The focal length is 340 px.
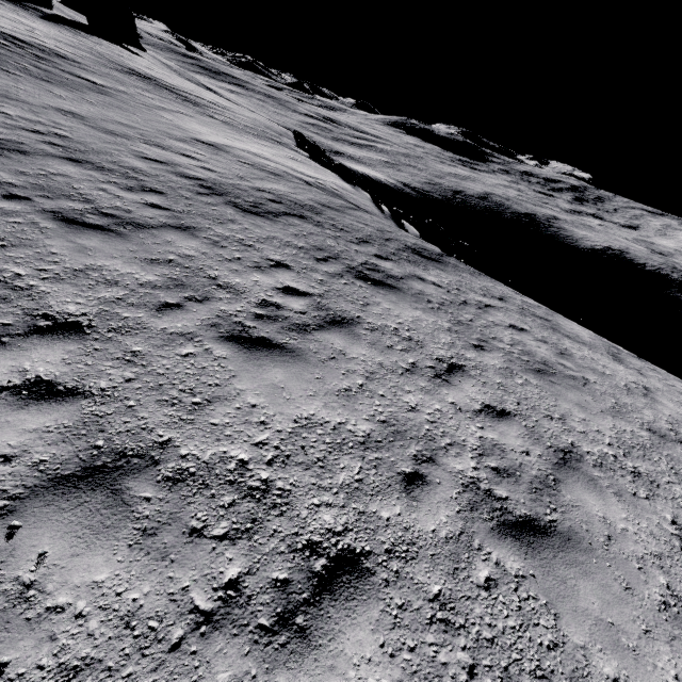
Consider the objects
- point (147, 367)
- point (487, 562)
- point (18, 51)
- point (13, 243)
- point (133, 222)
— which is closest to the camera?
point (487, 562)

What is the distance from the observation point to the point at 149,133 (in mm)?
13109

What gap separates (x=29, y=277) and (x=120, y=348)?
1892 millimetres

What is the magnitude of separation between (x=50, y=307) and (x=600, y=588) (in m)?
7.04

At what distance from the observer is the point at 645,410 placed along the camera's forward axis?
7203 mm

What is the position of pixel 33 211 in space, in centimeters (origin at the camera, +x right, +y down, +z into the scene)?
(-539, -227, 598)

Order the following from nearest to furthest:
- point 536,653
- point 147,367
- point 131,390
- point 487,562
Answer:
point 536,653, point 487,562, point 131,390, point 147,367

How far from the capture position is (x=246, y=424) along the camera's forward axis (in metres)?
3.79

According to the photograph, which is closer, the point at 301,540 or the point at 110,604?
the point at 110,604

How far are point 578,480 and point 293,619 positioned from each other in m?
4.30

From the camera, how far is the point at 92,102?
1396cm

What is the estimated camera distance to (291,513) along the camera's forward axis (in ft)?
10.4

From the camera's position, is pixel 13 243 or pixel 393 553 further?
pixel 13 243

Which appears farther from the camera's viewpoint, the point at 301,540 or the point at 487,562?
the point at 487,562

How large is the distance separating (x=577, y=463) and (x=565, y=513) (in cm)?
119

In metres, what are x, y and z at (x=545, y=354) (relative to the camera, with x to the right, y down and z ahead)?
(4.75, 0.31, 7.94)

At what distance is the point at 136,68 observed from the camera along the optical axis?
2597 centimetres

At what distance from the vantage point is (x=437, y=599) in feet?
9.70

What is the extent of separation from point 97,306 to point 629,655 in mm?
6889

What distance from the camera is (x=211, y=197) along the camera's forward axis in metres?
9.45

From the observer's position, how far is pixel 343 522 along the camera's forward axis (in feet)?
10.6

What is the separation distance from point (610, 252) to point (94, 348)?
102023 millimetres

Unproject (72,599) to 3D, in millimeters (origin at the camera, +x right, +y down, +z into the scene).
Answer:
(-1778, 1714, 2262)
